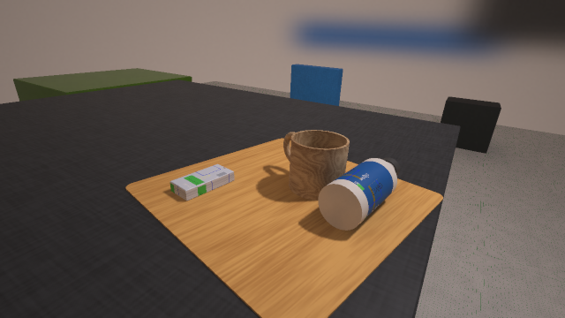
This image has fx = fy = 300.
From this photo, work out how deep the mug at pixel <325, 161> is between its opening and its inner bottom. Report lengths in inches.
3
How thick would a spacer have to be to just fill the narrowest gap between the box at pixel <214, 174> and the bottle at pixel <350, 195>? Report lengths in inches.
5
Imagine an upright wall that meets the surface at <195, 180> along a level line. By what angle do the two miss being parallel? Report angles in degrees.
89
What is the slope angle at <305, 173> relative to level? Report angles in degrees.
90
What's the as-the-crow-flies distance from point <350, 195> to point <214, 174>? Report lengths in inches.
8
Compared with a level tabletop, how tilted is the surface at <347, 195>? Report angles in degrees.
89
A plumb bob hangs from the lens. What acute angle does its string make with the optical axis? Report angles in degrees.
67
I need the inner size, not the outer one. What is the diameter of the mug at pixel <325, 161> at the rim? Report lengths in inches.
3
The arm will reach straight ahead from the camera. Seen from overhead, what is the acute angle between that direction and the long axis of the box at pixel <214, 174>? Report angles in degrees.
39
